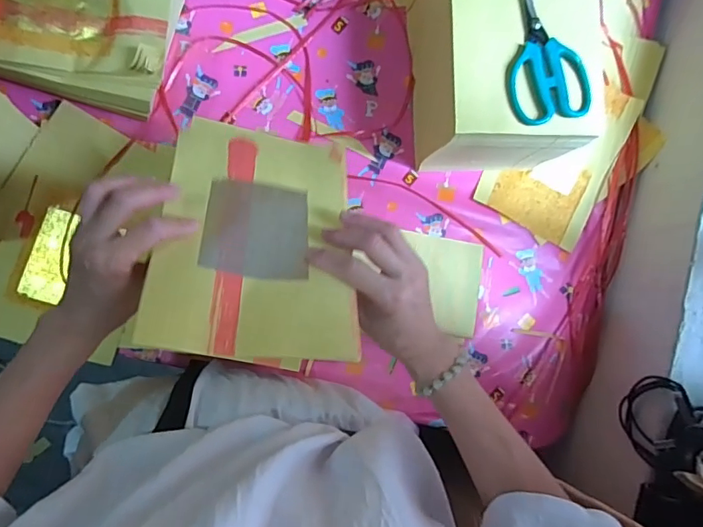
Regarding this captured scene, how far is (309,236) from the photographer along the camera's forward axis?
1.416ft

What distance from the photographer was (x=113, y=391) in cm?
52.3

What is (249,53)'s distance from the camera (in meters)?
0.620

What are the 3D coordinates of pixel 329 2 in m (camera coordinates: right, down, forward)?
(-0.030, -0.345, 0.639)

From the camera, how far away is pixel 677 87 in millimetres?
674

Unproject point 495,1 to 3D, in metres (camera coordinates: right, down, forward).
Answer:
(0.150, -0.274, 0.512)

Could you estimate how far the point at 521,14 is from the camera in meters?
0.511

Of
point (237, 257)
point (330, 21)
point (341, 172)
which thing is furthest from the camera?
point (330, 21)

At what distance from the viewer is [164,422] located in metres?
0.427

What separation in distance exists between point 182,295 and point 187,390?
14.0 cm

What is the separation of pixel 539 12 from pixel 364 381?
1.525ft

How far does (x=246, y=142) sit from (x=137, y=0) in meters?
0.198

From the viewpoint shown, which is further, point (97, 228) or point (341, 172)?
point (341, 172)

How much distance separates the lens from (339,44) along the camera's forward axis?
0.643 metres

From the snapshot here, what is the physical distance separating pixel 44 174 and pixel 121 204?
11.53 inches

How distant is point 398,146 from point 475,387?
13.69 inches

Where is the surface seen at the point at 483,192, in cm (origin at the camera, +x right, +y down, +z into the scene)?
(17.7, -9.6, 66.7)

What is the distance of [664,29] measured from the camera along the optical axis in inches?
28.58

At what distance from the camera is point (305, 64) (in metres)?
0.634

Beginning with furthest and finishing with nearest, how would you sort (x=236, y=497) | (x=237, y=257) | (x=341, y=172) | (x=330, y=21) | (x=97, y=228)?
(x=330, y=21), (x=341, y=172), (x=237, y=257), (x=97, y=228), (x=236, y=497)

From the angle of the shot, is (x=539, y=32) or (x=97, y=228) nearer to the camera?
(x=97, y=228)

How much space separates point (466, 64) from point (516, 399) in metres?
0.423

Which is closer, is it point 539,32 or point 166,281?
point 166,281
